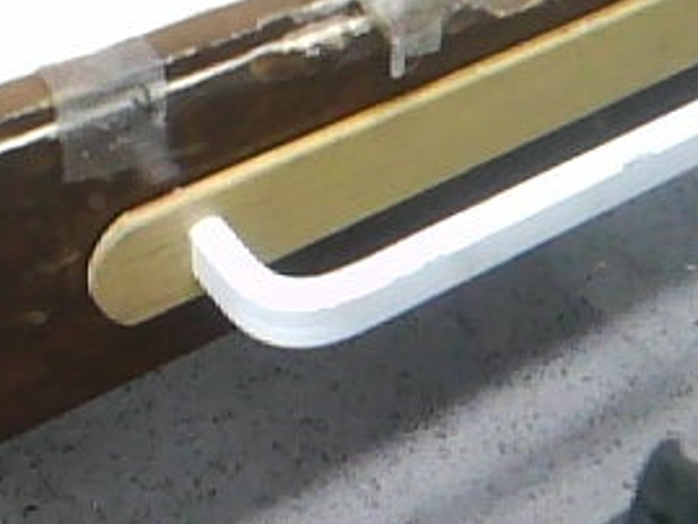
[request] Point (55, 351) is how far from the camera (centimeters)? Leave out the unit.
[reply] 24.4
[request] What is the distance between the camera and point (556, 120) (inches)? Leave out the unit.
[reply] 10.8
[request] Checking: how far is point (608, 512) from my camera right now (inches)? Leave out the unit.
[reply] 14.7
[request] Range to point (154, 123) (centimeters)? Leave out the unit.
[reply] 21.7
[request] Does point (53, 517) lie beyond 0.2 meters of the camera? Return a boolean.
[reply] True
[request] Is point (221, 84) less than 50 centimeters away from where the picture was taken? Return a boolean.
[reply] True
